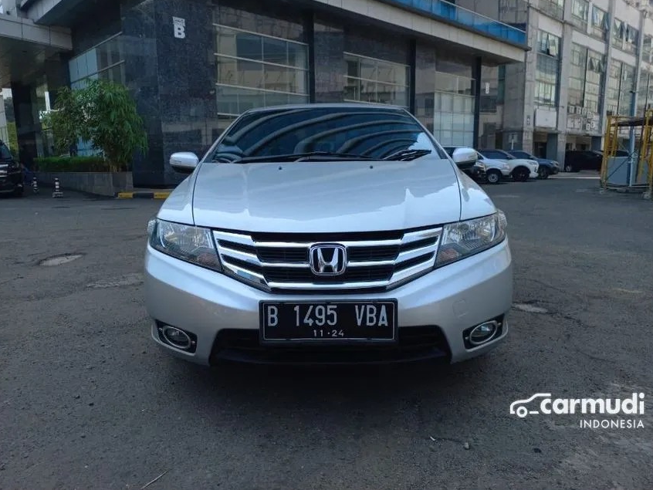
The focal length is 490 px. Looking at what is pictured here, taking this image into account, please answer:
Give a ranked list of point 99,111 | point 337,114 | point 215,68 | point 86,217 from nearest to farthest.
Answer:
point 337,114 → point 86,217 → point 99,111 → point 215,68

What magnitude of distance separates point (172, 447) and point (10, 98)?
3887 centimetres

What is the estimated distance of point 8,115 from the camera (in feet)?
110

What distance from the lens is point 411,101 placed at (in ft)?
82.8

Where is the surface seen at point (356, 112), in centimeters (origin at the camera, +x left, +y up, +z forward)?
(-25, 109, 401)

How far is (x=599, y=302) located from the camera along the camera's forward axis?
410 cm

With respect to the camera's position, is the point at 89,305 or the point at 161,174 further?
the point at 161,174

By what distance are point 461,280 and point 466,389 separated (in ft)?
2.40

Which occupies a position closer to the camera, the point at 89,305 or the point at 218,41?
the point at 89,305

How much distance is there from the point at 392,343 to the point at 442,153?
194 cm

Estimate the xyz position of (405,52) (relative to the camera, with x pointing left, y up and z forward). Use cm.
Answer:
(-401, 977, 2471)

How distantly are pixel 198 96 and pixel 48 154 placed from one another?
14.6 m

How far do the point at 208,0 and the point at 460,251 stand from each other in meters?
17.2

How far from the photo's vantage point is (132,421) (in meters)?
2.33

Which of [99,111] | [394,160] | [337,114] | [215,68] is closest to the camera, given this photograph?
[394,160]

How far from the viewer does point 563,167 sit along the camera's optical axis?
38108 millimetres

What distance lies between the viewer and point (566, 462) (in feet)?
6.59

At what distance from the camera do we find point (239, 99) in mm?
18165

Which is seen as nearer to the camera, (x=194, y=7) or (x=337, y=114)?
(x=337, y=114)

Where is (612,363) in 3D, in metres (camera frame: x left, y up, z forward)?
(-1.70, -0.71, 2.91)

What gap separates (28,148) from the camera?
101 ft

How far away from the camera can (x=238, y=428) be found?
2.27 meters

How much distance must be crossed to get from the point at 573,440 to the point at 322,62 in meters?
20.3
